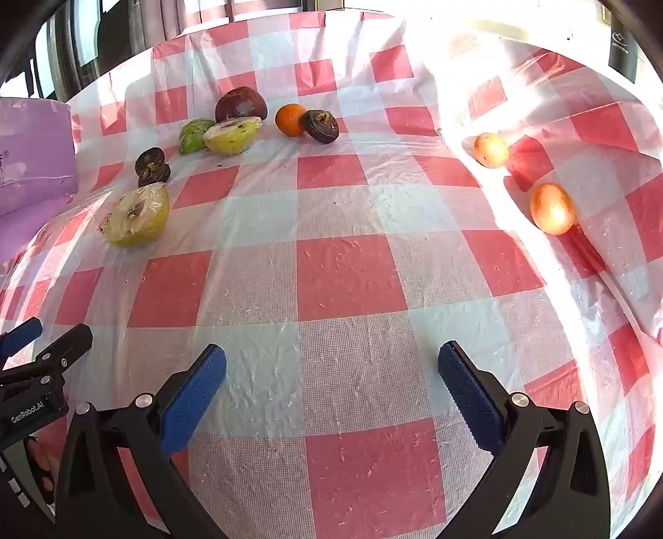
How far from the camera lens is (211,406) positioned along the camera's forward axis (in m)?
0.099

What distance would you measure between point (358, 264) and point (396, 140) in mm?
184

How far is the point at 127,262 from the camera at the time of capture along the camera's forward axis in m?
0.152

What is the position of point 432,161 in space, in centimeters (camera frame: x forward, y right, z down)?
(22.1, 9.9, -11.4)

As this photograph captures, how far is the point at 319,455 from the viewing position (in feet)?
0.289

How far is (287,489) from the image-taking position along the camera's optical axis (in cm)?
7.8

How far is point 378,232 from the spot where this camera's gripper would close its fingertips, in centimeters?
7.8

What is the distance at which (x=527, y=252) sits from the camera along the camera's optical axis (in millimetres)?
151

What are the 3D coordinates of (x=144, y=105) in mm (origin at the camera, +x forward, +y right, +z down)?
(237, -280, -256)

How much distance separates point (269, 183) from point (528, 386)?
0.751 ft

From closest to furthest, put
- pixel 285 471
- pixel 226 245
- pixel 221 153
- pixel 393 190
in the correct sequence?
pixel 285 471, pixel 226 245, pixel 393 190, pixel 221 153

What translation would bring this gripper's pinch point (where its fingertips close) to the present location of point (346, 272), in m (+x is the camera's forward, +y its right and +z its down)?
(0.013, 0.007, -0.039)

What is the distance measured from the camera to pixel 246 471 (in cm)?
8.2

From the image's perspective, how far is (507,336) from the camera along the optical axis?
116mm

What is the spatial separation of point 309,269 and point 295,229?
3.4 cm

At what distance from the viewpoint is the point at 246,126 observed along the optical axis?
210 millimetres

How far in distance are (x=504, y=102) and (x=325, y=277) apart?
0.851 ft

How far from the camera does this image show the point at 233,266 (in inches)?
5.77

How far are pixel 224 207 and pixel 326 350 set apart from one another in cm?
13.5

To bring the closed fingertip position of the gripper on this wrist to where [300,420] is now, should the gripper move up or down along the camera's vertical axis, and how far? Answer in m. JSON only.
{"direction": "down", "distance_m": 0.025}

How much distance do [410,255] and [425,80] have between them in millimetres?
280

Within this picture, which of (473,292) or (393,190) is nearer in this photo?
(473,292)

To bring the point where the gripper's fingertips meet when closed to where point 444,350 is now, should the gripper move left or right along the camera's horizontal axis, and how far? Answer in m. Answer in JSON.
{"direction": "right", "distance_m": 0.049}

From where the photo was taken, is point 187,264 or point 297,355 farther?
point 187,264

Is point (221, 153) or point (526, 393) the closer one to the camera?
point (526, 393)

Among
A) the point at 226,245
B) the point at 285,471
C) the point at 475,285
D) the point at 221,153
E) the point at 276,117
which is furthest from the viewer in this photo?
the point at 276,117

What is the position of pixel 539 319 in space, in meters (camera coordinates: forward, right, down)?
(0.120, 0.130, 0.026)
